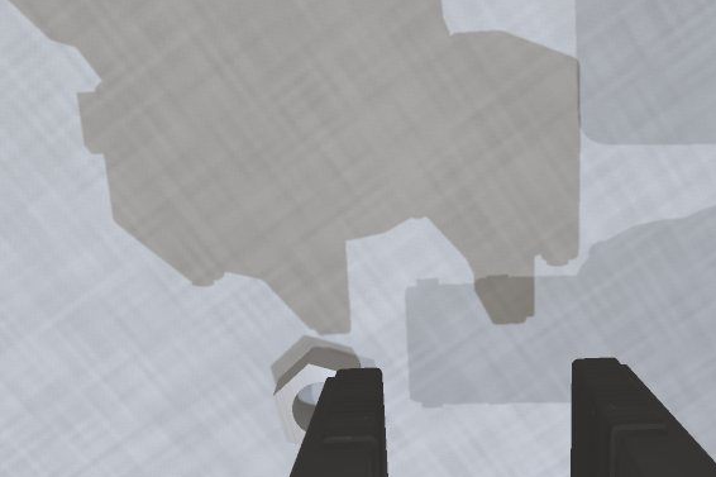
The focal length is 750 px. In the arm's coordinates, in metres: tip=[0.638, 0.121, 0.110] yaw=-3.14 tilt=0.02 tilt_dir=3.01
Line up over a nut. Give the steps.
Nut: pixel (299, 377)
Spot straight below the gripper: (452, 335)
Error right in the picture ≈ -0.035 m
Error up in the picture ≈ -0.005 m
Picture right, in the arm's axes = (cos(yaw), sin(yaw)) = (cos(-3.14), sin(-3.14)) = (-1.000, -0.002)
Picture up, in the arm's axes = (-sin(yaw), cos(yaw)) = (0.002, -1.000)
Move = error right × picture right + error up × picture up = -0.035 × (-1.000, -0.002) + (-0.005) × (0.002, -1.000) = (0.035, 0.005) m
Goal = tip + move = (0.638, 0.121) + (0.035, 0.005) = (0.673, 0.126) m
Length of the move = √(0.035² + 0.005²) = 0.035 m
Lined up before the move (within 0.02 m)? 0.035 ≥ 0.02, so no
